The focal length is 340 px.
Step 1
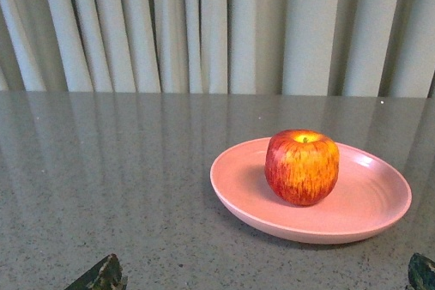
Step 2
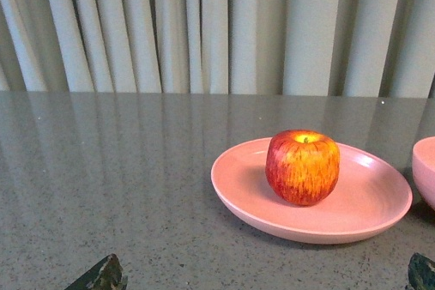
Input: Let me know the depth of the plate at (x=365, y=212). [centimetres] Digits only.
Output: 32.9
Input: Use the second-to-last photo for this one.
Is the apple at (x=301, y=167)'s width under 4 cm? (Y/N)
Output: N
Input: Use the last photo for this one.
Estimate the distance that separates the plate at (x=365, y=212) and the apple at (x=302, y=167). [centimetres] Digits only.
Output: 8.4
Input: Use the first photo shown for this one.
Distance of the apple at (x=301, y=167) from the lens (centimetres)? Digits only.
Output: 29.9
